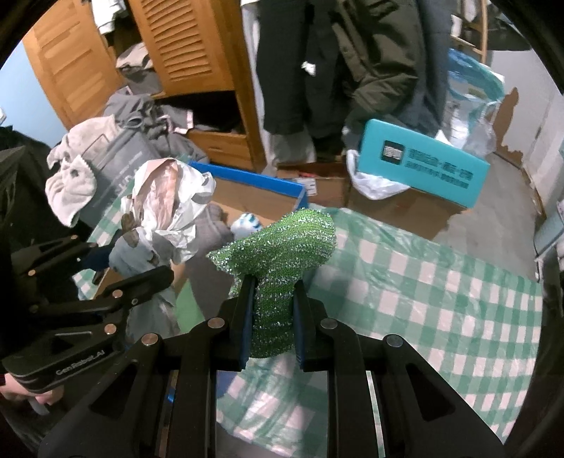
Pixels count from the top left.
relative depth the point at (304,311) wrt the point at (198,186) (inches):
-3
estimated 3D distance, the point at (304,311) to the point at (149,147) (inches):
29
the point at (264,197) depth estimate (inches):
13
